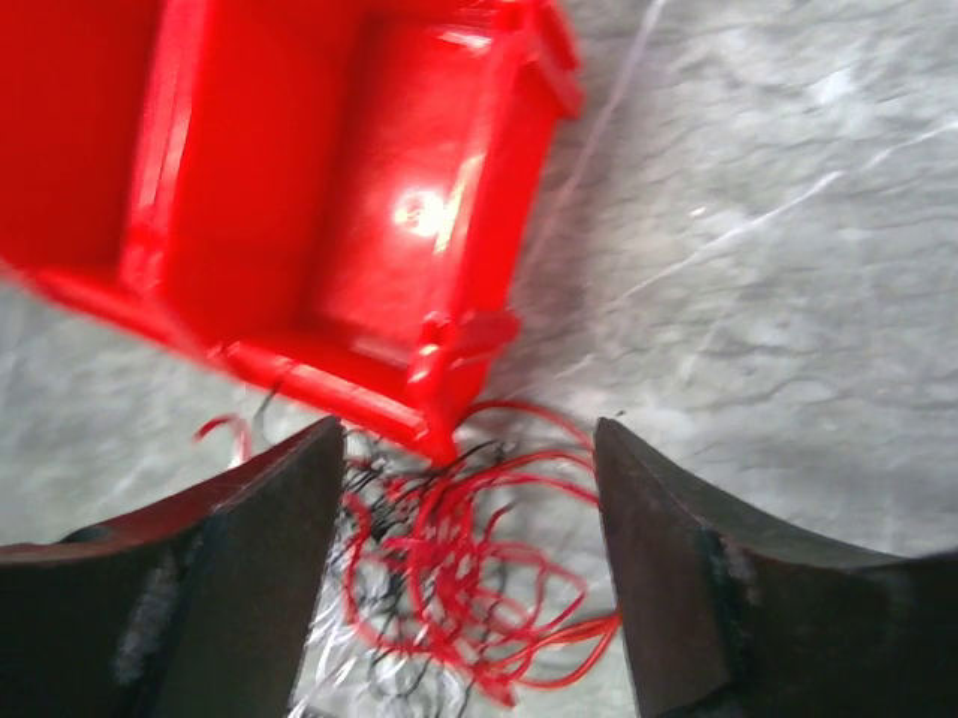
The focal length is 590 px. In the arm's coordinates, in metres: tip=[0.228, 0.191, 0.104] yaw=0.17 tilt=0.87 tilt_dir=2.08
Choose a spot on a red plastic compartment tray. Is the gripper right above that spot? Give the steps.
Red plastic compartment tray: at (280, 187)
Where the gripper would land: (567, 387)
Error right in the picture ≈ -0.110 m
Error up in the picture ≈ 0.081 m
Picture right, in the arm's axes = (cos(yaw), sin(yaw)) = (cos(0.17), sin(0.17)) = (0.986, 0.169)
Picture up, in the arm's axes = (-sin(yaw), cos(yaw)) = (-0.169, 0.986)
Move = error right · picture right + error up · picture up = -0.110 · (0.986, 0.169) + 0.081 · (-0.169, 0.986) = (-0.122, 0.061) m
Target = tip + move = (0.228, 0.191) + (-0.122, 0.061) = (0.106, 0.252) m
Length of the move = √((-0.122)² + 0.061²) = 0.136 m
Lined up (within 0.02 m)? 0.136 ≥ 0.02, so no
